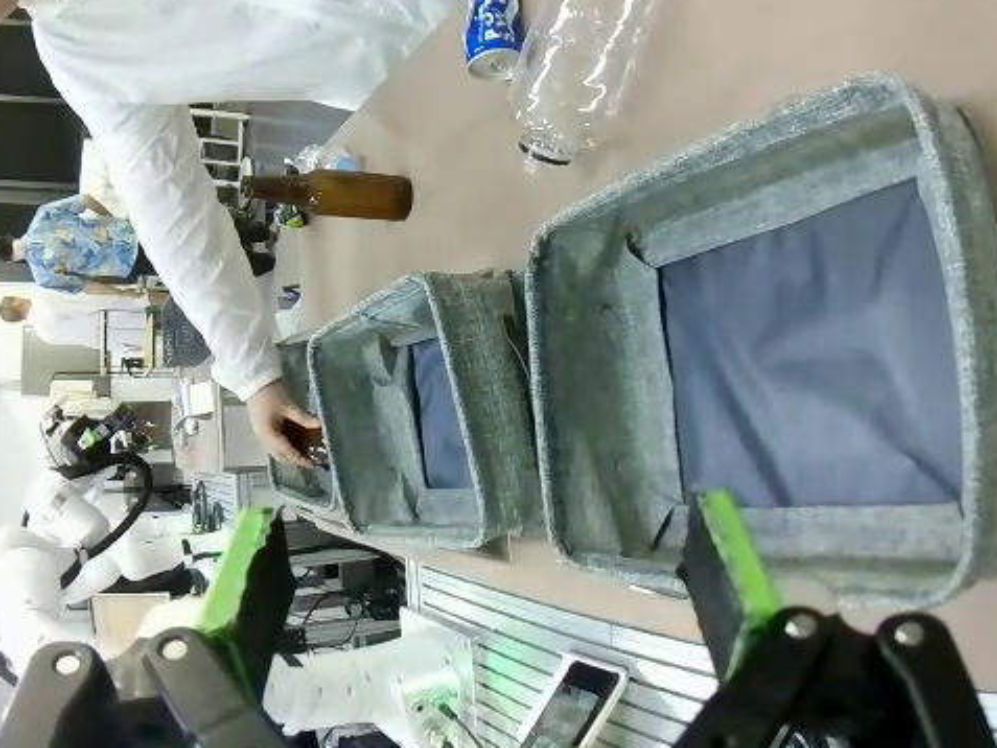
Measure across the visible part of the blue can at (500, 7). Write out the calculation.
Physical size ≈ 4.5 cm
Edge pixels: (469, 11), (519, 6)
Apparent size = √((519 - 469)² + (11 - 6)²) = 50 px
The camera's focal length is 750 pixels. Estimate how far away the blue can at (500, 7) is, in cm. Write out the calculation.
Distance from the camera = focal length · physical size / apparent size = 750 · 4.5 / 50 = 67.5 cm
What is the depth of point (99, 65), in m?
0.794
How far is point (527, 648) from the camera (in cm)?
86.5
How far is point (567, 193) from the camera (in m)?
0.595
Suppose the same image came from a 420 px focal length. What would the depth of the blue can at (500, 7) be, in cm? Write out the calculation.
Distance from the camera = focal length · physical size / apparent size = 420 · 4.5 / 50 = 37.8 cm
